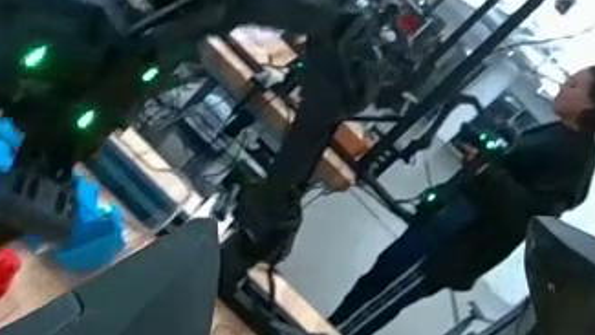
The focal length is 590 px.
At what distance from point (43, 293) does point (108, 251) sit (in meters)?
0.077

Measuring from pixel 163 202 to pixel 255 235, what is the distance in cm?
15.2

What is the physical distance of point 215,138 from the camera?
2.917 meters

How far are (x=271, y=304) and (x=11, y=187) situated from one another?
51.0cm

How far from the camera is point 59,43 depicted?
0.388m

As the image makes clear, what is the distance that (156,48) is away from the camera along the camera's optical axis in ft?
1.323

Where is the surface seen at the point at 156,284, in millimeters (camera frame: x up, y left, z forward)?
(-15, 18, 77)

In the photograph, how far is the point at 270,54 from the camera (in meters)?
2.171

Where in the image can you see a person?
(513, 205)

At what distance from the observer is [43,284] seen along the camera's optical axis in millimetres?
605

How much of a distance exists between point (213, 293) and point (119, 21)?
1.066ft

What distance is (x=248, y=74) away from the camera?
184.7cm

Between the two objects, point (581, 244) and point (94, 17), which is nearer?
point (581, 244)

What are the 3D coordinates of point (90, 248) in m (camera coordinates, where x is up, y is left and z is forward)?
(-0.084, 0.217, 0.635)

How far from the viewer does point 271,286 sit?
2.909 feet

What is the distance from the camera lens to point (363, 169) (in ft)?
6.605

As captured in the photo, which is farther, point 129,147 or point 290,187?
point 129,147

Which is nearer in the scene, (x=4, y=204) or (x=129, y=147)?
(x=4, y=204)
